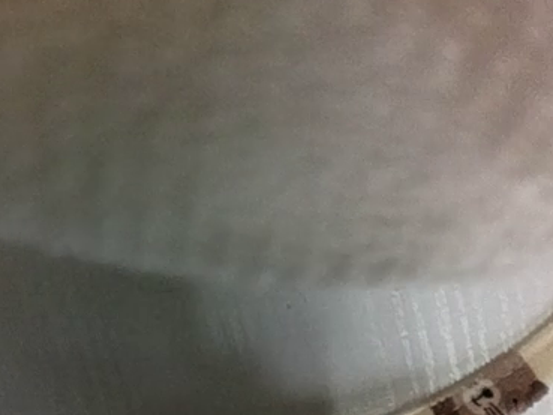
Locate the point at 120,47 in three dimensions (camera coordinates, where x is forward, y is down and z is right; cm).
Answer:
(9.1, -3.1, -2.9)

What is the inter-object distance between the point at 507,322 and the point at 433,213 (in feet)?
0.099

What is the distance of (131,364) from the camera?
0.296ft

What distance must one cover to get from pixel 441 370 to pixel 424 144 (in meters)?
0.046

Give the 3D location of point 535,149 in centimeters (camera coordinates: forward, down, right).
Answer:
(10.4, -1.4, 5.8)

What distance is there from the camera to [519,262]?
0.104m

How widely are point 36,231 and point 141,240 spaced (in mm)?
21

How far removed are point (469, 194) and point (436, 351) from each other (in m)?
0.033

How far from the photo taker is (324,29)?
96 millimetres

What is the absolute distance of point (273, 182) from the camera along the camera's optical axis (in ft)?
0.313

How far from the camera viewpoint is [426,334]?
0.326 feet

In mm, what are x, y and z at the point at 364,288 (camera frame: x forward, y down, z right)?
(98, 15, 17)

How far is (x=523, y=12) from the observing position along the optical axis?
101mm

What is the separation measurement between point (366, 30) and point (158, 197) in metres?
0.052

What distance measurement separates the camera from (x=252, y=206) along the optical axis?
0.311 ft

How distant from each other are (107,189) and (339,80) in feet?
0.161

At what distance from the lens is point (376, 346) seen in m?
0.098

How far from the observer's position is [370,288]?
0.098 meters
